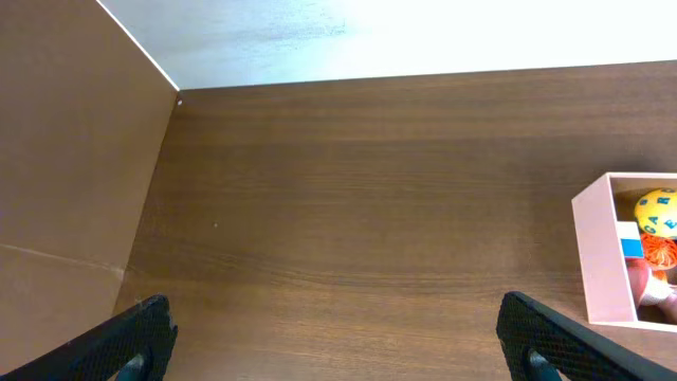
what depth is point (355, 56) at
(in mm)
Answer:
I'd estimate 656 mm.
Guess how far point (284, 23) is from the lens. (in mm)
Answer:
Approximately 598 mm.
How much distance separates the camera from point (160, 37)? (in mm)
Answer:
About 650 mm from the camera.
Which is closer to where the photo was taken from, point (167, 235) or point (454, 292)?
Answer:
It looks like point (454, 292) is nearer.
